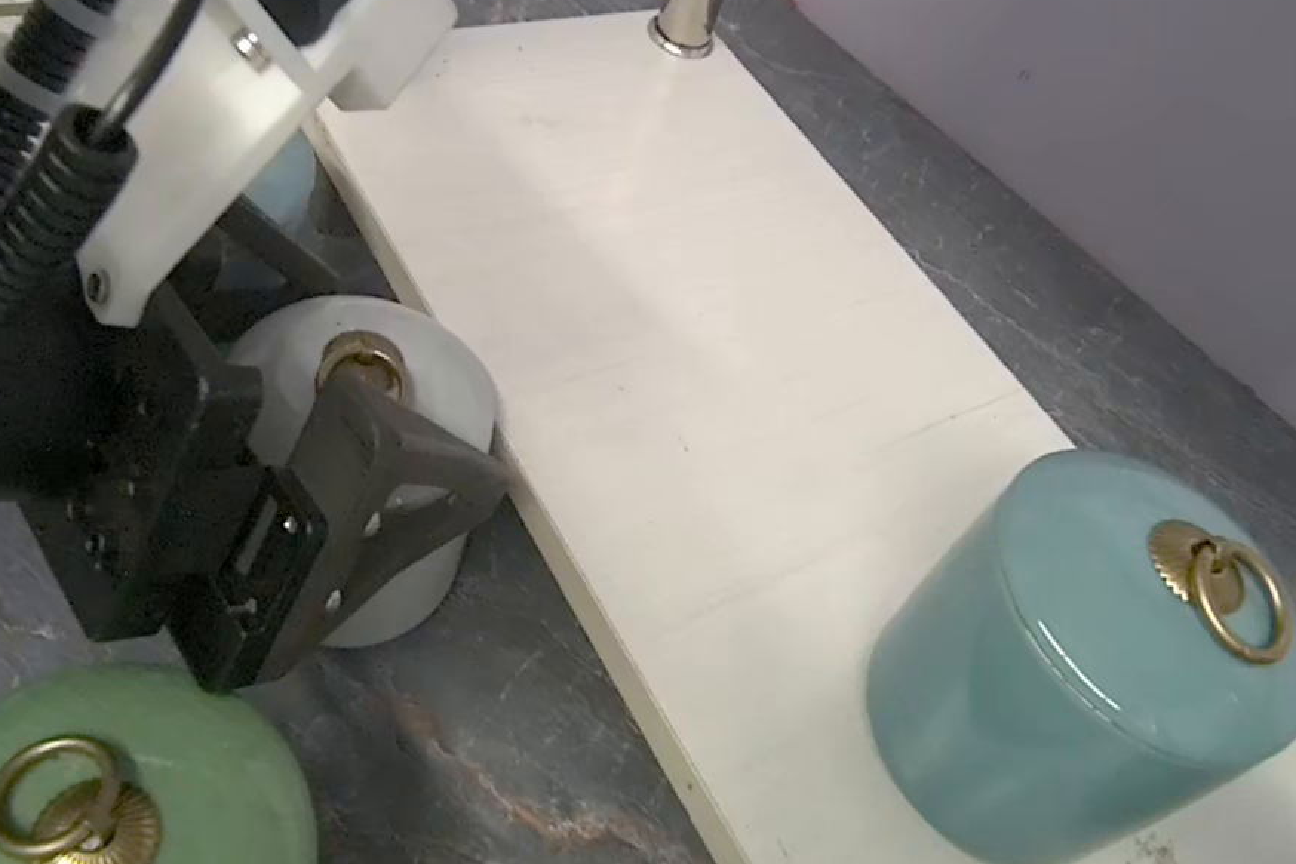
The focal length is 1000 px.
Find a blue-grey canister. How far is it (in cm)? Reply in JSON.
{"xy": [1095, 675], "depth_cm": 20.6}
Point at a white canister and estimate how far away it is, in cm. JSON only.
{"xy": [294, 347], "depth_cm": 23.8}
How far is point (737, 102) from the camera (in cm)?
43.1
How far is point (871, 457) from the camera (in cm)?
33.3
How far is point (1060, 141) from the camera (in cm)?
55.5
